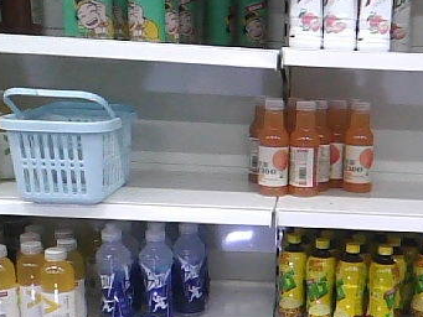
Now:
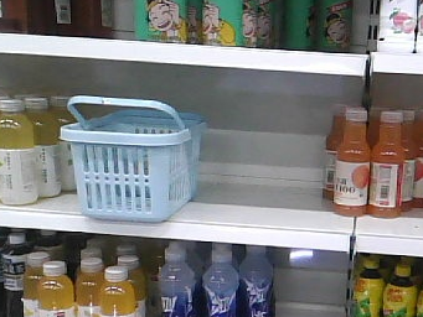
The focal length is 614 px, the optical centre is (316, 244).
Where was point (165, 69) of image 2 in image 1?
[96, 64]
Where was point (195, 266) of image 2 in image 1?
[131, 247]
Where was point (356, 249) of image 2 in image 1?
[278, 223]
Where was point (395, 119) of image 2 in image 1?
[309, 108]
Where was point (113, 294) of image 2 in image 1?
[53, 273]
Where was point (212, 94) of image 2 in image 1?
[142, 87]
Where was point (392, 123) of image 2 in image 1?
[307, 111]
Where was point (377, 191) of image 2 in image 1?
[296, 172]
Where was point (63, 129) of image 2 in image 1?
[0, 119]
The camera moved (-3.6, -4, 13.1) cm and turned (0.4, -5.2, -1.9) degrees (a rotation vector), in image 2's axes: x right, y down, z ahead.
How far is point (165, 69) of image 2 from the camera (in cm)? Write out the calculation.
Match in image 1: (96, 64)
Lens distortion: small
Corrected for the turn = (96, 64) rotated by (-0.4, 5.2, 1.9) degrees = (163, 67)
Shift in x = 163 - 165 = -2 px, too small to triangulate
Depth by eye: about 134.0 cm
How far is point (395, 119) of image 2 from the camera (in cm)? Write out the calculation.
Match in image 1: (309, 108)
Lens distortion: small
Corrected for the turn = (309, 108) rotated by (-0.4, 5.2, 1.9) degrees = (369, 113)
Shift in x = 369 - 395 = -26 px
Pixels from centre = 369 - 316 = 53 px
Depth = (focal length * move right - pixels from centre * move ahead) / shift = (614 * (-3.6) - 53 * 13.1) / (-26) = (-2210.4 - 694.3) / (-26) = -2904.7 / (-26) = 111.7 cm
